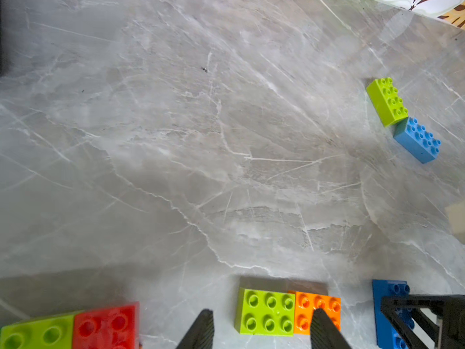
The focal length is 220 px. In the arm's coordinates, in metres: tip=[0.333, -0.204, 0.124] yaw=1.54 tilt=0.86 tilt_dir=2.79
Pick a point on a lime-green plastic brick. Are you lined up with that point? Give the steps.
Lime-green plastic brick: pixel (264, 317)
Where the gripper would land if lowered vertically: (217, 300)
Gap right in the image ~ 0.036 m
Gap up in the image ~ -0.011 m
Image right, in the arm's axes = (cos(yaw), sin(yaw)) = (cos(1.54), sin(1.54)) = (0.031, 1.000)
Image up, in the arm's axes = (-sin(yaw), cos(yaw)) = (-1.000, 0.031)
Move = gap right * image right + gap up * image up = 0.036 * (0.031, 1.000) + (-0.011) * (-1.000, 0.031) = (0.012, 0.036) m
Goal = tip + move = (0.333, -0.204) + (0.012, 0.036) = (0.345, -0.168) m
Length of the move = sqrt(0.012**2 + 0.036**2) = 0.038 m
Lined up (within 0.02 m)? 0.038 >= 0.02, so no
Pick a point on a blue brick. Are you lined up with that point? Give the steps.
Blue brick: pixel (412, 136)
Where the gripper would land if lowered vertically: (217, 300)
Gap right in the image ~ 0.259 m
Gap up in the image ~ 0.196 m
Image right, in the arm's axes = (cos(yaw), sin(yaw)) = (cos(1.54), sin(1.54)) = (0.031, 1.000)
Image up, in the arm's axes = (-sin(yaw), cos(yaw)) = (-1.000, 0.031)
Move = gap right * image right + gap up * image up = 0.259 * (0.031, 1.000) + 0.196 * (-1.000, 0.031) = (-0.188, 0.265) m
Goal = tip + move = (0.333, -0.204) + (-0.188, 0.265) = (0.145, 0.061) m
Length of the move = sqrt((-0.188)**2 + 0.265**2) = 0.325 m
Lined up (within 0.02 m)? 0.325 >= 0.02, so no
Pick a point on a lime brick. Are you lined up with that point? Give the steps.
Lime brick: pixel (34, 344)
Where the gripper would land if lowered vertically: (217, 300)
Gap right in the image ~ -0.105 m
Gap up in the image ~ -0.014 m
Image right, in the arm's axes = (cos(yaw), sin(yaw)) = (cos(1.54), sin(1.54)) = (0.031, 1.000)
Image up, in the arm's axes = (-sin(yaw), cos(yaw)) = (-1.000, 0.031)
Move = gap right * image right + gap up * image up = -0.105 * (0.031, 1.000) + (-0.014) * (-1.000, 0.031) = (0.011, -0.105) m
Goal = tip + move = (0.333, -0.204) + (0.011, -0.105) = (0.344, -0.309) m
Length of the move = sqrt(0.011**2 + (-0.105)**2) = 0.106 m
Lined up (within 0.02 m)? 0.106 >= 0.02, so no
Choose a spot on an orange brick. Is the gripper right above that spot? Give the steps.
Orange brick: pixel (310, 301)
Where the gripper would land if lowered vertically: (217, 300)
Gap right in the image ~ 0.081 m
Gap up in the image ~ -0.002 m
Image right, in the arm's axes = (cos(yaw), sin(yaw)) = (cos(1.54), sin(1.54)) = (0.031, 1.000)
Image up, in the arm's axes = (-sin(yaw), cos(yaw)) = (-1.000, 0.031)
Move = gap right * image right + gap up * image up = 0.081 * (0.031, 1.000) + (-0.002) * (-1.000, 0.031) = (0.005, 0.081) m
Goal = tip + move = (0.333, -0.204) + (0.005, 0.081) = (0.338, -0.123) m
Length of the move = sqrt(0.005**2 + 0.081**2) = 0.081 m
Lined up (within 0.02 m)? 0.081 >= 0.02, so no
